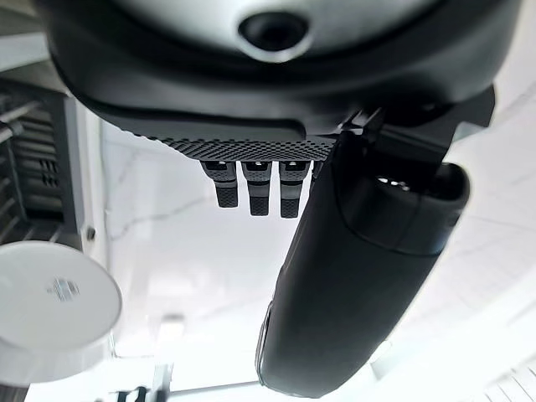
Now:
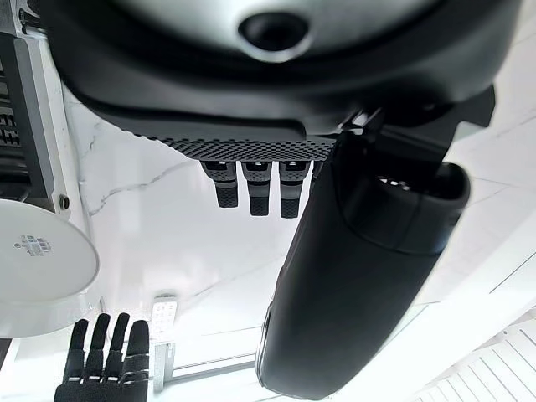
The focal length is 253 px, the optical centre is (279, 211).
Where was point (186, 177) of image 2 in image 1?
[204, 210]
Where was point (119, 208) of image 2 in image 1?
[139, 235]
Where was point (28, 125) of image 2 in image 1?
[68, 169]
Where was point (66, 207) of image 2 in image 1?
[92, 238]
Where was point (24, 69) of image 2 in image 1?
[70, 121]
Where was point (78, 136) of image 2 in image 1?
[109, 170]
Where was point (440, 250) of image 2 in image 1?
on the gripper
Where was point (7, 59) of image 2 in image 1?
[55, 113]
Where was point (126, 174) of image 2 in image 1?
[149, 205]
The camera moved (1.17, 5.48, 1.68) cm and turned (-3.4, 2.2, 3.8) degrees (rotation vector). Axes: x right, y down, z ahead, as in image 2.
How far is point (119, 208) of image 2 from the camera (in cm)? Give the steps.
Match in image 1: (139, 235)
Lens distortion: small
Corrected for the turn = (139, 235) rotated by (3.4, -2.2, -3.8) degrees = (128, 230)
Disparity in y = 230 − 208 = 22 px
Pixels from centre = 230 − 211 = 19 px
Depth = (focal length × move down − pixels from centre × move ahead) / disparity = (253 × 5.48 − 19 × 1.68) / 22 = (1386.44 − 31.92) / 22 = 1354.52 / 22 = 61.6 cm
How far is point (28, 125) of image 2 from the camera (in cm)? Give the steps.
Match in image 1: (68, 169)
Lens distortion: small
Corrected for the turn = (68, 169) rotated by (3.4, -2.2, -3.8) degrees = (46, 167)
Disparity in y = 167 − 125 = 42 px
Pixels from centre = 167 − 211 = -44 px
Depth = (focal length × move down − pixels from centre × move ahead) / disparity = (253 × 5.48 − (-44) × 1.68) / 42 = (1386.44 − (-73.92)) / 42 = 1460.36 / 42 = 34.8 cm
